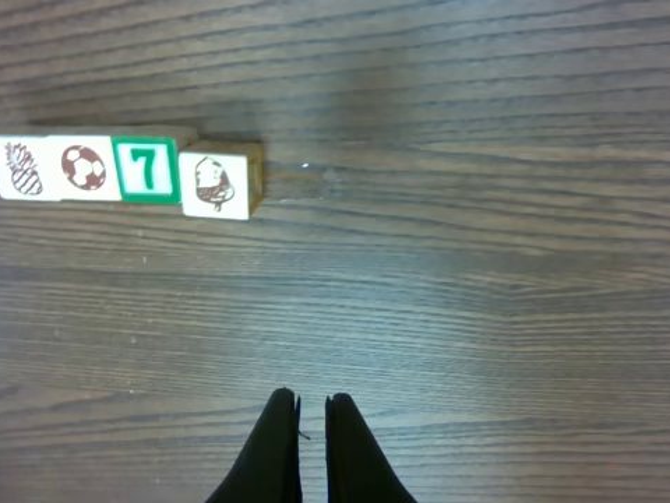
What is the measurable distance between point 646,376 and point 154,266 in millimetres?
281

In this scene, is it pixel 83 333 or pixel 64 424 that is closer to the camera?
pixel 83 333

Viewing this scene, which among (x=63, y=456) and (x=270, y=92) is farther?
(x=63, y=456)

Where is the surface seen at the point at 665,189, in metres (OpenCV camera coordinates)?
(0.153, -0.029, 0.211)

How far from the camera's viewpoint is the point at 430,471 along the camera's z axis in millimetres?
296

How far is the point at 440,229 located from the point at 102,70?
0.180 metres

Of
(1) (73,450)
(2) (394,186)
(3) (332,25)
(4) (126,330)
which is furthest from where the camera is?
(1) (73,450)

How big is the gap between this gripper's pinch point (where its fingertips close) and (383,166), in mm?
146

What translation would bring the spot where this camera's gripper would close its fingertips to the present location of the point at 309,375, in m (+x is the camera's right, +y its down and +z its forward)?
(-0.014, 0.040, 0.178)

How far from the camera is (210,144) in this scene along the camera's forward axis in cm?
21.0

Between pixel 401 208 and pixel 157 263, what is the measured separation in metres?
0.137

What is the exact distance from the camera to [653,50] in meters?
0.189

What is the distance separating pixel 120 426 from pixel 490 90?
307mm

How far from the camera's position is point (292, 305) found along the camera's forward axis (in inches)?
10.00

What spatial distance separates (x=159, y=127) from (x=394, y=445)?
232mm

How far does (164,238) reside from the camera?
244 mm

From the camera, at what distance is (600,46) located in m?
0.190

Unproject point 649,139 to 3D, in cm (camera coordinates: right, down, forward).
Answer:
(14.1, -5.0, 20.3)

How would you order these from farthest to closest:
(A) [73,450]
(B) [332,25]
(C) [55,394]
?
(A) [73,450], (C) [55,394], (B) [332,25]

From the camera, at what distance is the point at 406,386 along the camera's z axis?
0.886 feet

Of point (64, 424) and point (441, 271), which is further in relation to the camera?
point (64, 424)

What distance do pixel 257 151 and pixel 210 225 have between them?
0.173 ft

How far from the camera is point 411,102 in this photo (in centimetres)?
20.5

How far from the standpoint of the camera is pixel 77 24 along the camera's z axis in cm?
20.3

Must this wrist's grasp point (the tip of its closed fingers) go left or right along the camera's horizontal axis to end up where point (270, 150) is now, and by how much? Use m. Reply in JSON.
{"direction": "left", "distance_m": 0.030}

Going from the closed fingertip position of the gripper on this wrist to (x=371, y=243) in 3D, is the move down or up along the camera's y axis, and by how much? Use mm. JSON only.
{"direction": "up", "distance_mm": 38}

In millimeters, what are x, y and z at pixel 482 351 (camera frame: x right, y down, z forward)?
(83, 56, 256)
